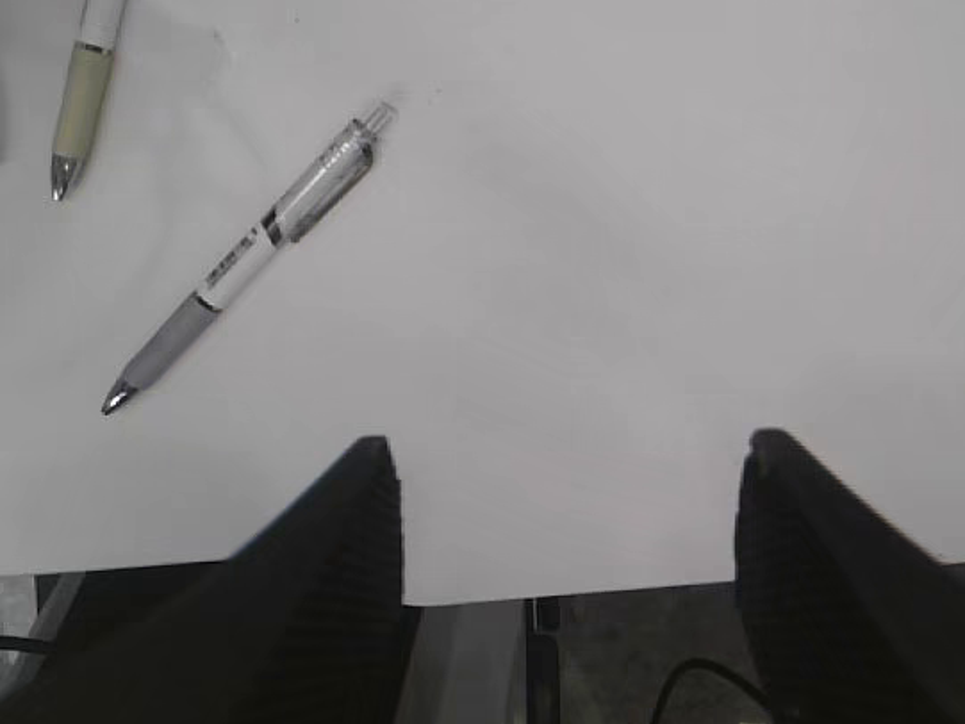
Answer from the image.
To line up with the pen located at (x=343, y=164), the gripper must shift left.
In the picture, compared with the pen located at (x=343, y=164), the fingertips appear lower.
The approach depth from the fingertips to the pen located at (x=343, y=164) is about 203 millimeters.
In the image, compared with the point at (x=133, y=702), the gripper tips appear higher.
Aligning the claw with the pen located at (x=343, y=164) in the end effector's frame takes 75 millimeters to the left and 20 millimeters down.
